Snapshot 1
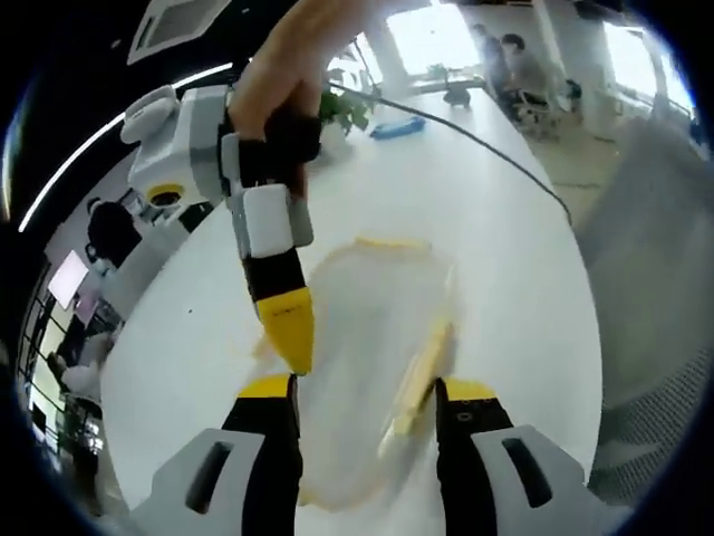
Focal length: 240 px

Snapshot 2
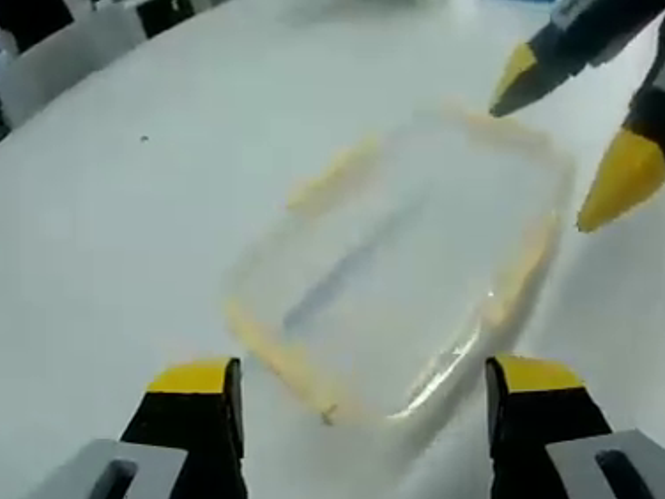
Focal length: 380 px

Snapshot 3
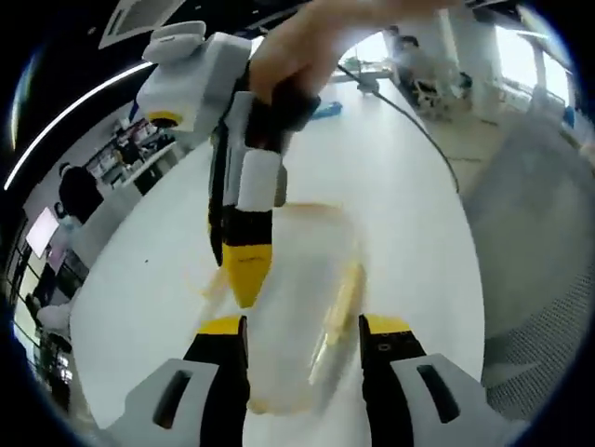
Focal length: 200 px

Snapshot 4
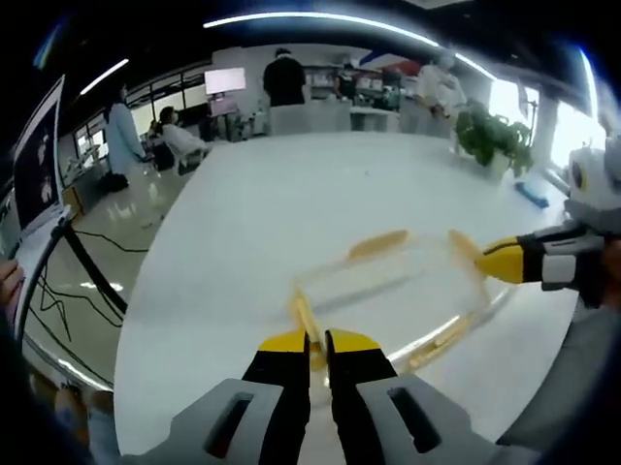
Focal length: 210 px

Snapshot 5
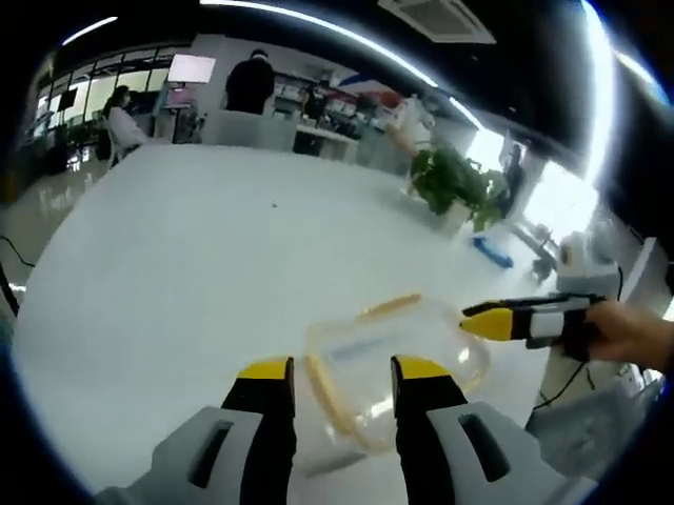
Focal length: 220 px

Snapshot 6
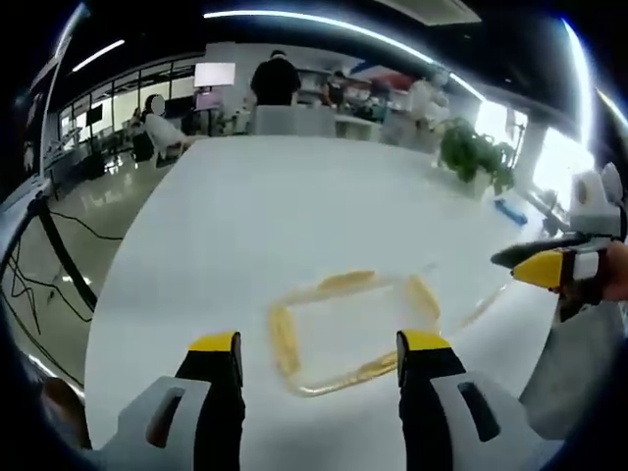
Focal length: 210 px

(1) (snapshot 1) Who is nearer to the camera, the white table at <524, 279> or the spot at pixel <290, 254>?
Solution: spot at pixel <290, 254>
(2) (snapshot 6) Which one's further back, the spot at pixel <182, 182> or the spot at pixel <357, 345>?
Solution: spot at pixel <182, 182>
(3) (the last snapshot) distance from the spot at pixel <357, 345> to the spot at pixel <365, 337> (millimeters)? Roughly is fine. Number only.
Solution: 14
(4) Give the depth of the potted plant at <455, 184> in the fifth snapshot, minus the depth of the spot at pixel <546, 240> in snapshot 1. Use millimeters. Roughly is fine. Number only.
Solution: 410
